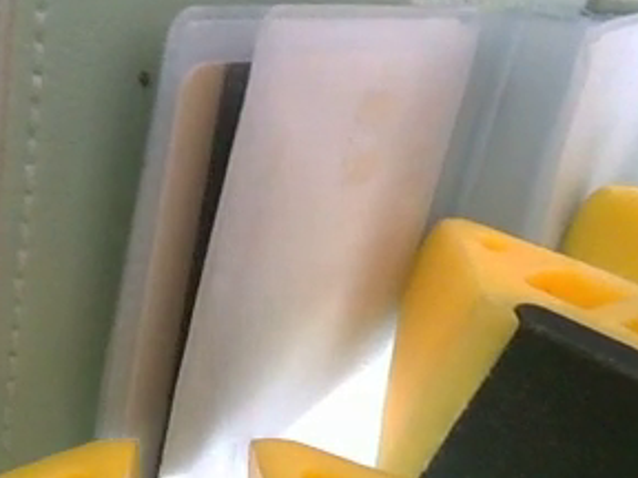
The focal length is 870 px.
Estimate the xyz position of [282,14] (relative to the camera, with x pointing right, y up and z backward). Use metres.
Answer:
(-0.004, 0.024, -0.094)

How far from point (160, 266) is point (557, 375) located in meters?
0.042

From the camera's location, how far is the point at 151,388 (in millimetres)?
102

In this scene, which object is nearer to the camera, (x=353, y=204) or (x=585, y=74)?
(x=353, y=204)

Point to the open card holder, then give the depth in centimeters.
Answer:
[49, 200], 8.8 centimeters

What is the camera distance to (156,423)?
106mm

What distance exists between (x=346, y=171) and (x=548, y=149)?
0.041 metres

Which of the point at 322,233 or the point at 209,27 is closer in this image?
the point at 209,27

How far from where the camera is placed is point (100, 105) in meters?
0.088

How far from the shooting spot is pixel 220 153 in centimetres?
9.6

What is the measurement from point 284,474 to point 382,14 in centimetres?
5.5

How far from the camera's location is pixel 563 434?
9.3 cm

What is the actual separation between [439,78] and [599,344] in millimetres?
42

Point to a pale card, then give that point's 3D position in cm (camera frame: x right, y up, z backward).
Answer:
(326, 200), at (0.1, 0.5, -11.0)

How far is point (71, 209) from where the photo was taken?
0.091 metres

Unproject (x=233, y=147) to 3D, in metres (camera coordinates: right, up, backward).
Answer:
(-0.009, 0.010, -0.094)

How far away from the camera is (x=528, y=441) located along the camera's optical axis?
9.6cm

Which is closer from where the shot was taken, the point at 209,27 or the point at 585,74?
the point at 209,27

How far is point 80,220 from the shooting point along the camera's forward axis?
0.303 ft
